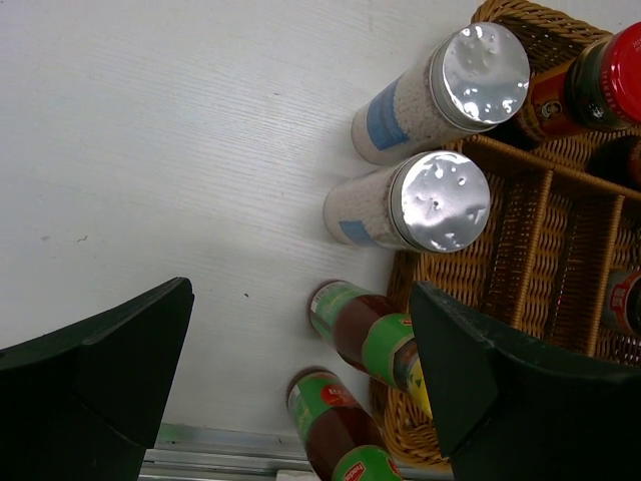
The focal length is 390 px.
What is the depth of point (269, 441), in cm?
34.9
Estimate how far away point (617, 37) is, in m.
0.25
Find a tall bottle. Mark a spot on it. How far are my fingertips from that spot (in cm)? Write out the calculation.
Where the fingertips would meet: at (298, 288), depth ≈ 14.9 cm
Tall bottle: at (359, 321), depth ≈ 24.8 cm
Ahead = object depth - fingertip depth = 24.8 - 14.9 = 9.9 cm
Right of the fingertips ≈ 3.4 cm
Down from the fingertips ≈ 3.2 cm
Distance = sqrt(ahead^2 + right^2 + down^2) = sqrt(9.9^2 + 3.4^2 + 3.2^2) = 10.9 cm
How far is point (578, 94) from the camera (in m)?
0.28
